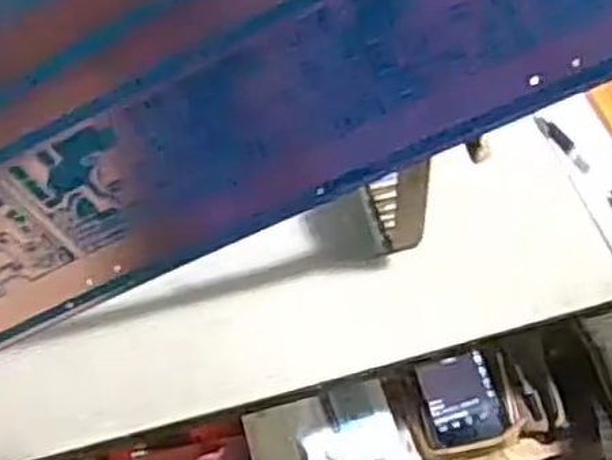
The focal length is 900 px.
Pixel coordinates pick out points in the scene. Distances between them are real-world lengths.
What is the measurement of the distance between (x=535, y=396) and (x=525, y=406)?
0.01 meters

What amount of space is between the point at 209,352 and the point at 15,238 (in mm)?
436

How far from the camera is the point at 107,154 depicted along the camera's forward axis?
10.56 inches

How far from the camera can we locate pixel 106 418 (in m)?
0.68

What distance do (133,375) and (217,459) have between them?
309mm

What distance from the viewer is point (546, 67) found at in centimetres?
25.2

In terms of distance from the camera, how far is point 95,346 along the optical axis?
681 mm

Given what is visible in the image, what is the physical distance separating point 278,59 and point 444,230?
501 millimetres

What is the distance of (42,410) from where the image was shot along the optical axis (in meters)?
0.66

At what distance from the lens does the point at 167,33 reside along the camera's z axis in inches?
9.36

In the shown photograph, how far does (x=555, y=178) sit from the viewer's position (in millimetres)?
747

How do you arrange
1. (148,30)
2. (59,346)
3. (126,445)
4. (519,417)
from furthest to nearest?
(126,445) > (519,417) > (59,346) > (148,30)

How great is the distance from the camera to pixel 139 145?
267 mm

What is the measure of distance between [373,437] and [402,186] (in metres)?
0.27

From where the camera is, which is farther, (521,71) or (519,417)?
(519,417)

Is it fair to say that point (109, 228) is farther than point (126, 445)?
No

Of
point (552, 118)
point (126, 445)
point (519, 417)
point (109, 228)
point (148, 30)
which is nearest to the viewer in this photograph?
point (148, 30)

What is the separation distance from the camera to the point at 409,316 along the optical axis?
719 millimetres

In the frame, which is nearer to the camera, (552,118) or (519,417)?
(552,118)

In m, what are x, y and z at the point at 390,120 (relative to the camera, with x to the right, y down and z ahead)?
(0.025, -0.032, 0.263)

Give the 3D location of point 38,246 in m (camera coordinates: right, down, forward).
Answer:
(-0.087, 0.005, 0.289)

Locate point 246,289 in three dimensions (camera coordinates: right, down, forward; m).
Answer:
(-0.048, 0.048, 0.723)

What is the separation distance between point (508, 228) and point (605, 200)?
0.08m
